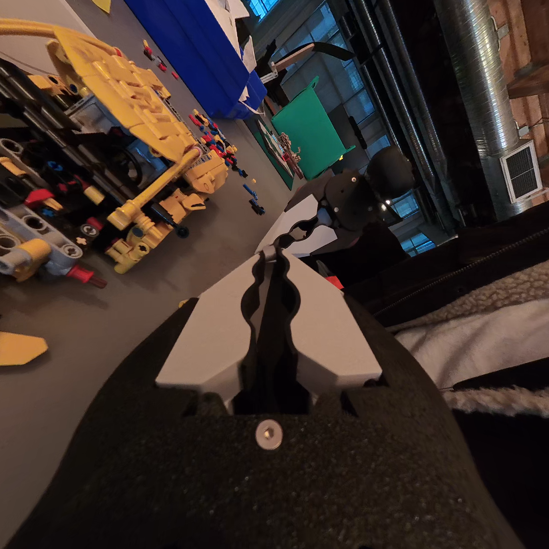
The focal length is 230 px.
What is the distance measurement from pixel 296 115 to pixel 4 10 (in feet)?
4.214

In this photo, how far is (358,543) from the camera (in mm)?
37

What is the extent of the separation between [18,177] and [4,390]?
3.22 inches

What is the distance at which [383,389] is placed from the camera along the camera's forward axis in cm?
6.3

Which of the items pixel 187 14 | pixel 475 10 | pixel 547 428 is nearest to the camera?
pixel 547 428

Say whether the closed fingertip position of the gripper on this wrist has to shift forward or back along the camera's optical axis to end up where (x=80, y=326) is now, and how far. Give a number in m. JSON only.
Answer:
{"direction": "back", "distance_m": 0.038}

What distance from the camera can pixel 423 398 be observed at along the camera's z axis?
2.38 inches

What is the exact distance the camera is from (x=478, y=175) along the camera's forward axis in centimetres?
425.7

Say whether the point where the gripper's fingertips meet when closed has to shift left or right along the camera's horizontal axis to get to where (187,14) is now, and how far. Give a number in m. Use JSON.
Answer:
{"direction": "left", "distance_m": 0.134}

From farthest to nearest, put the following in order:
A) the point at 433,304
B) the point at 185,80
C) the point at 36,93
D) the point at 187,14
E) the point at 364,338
1. the point at 185,80
2. the point at 187,14
3. the point at 433,304
4. the point at 36,93
5. the point at 364,338

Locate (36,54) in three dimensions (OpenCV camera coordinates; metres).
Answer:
(-0.172, -0.159, 0.166)

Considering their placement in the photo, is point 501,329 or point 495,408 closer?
point 495,408

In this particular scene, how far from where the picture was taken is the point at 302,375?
0.071 meters

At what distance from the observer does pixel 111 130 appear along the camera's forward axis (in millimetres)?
136

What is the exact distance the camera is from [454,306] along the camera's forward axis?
0.249m

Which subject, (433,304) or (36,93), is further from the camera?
(433,304)

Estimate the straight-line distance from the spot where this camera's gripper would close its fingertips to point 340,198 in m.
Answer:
0.168

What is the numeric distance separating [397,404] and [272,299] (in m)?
0.221

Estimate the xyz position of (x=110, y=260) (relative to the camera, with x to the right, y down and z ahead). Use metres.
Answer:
(-0.102, -0.009, 0.143)

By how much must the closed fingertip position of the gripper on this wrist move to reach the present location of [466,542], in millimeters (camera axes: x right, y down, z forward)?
(31, 58, -115)

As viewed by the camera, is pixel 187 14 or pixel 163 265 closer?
pixel 163 265

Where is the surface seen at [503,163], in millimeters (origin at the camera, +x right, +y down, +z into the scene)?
(2812, -1361, 2830)

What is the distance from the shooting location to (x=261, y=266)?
121 millimetres

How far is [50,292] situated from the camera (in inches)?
4.37

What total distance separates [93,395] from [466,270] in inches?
13.26

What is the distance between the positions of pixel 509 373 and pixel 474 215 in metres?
6.145
